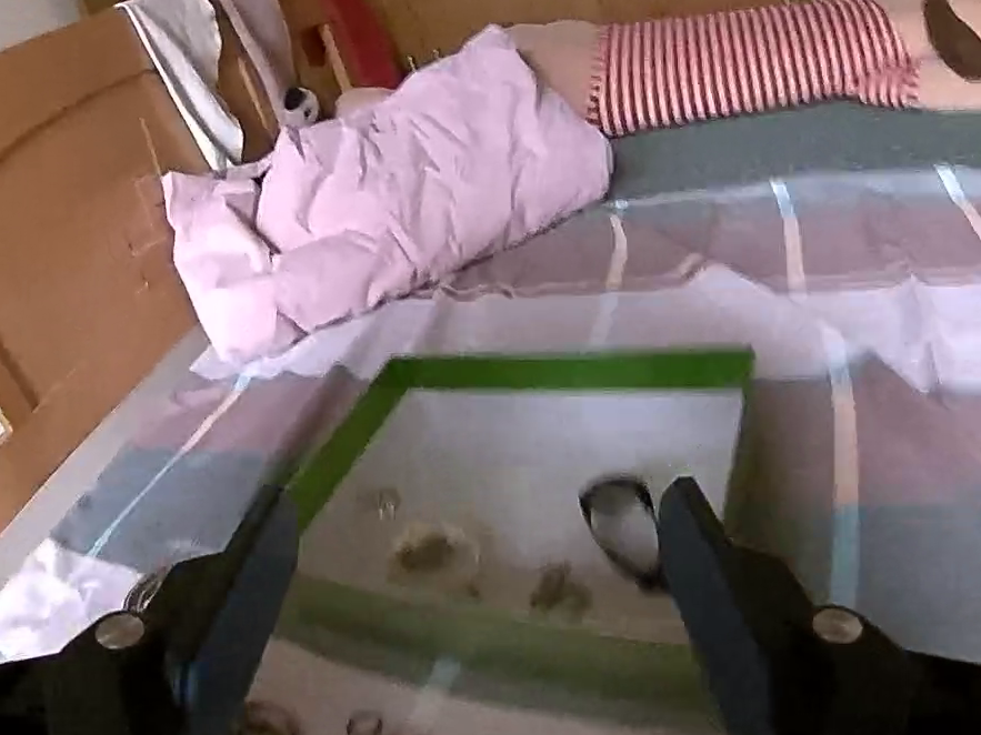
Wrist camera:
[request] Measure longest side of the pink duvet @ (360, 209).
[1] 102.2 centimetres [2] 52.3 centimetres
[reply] [2] 52.3 centimetres
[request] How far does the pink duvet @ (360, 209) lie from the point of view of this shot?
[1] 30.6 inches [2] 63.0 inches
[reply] [1] 30.6 inches
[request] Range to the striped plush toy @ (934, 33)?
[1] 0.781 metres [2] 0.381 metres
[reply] [1] 0.781 metres
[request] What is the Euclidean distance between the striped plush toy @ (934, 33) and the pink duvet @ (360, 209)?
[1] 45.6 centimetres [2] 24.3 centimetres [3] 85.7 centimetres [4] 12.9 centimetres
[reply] [3] 85.7 centimetres
